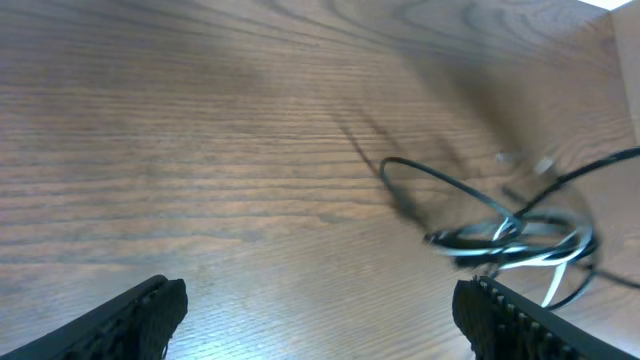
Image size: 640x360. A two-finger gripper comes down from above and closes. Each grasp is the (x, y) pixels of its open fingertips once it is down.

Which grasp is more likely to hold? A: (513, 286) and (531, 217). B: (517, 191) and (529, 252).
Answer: A

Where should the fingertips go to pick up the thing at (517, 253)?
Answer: [[527, 275], [529, 225]]

